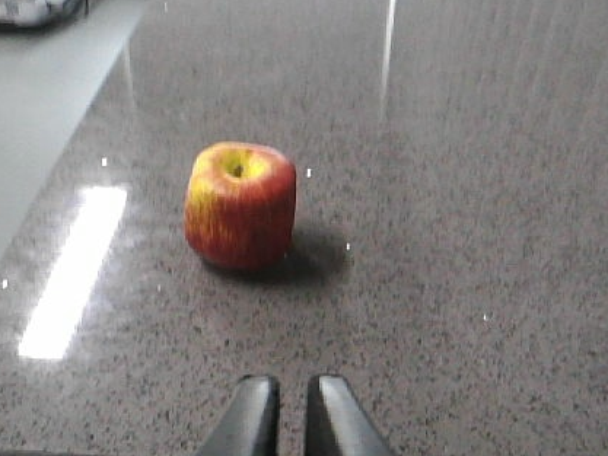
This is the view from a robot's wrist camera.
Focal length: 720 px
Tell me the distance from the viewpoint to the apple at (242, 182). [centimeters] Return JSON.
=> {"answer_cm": 40.1}
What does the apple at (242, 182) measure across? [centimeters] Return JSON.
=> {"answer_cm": 6.1}
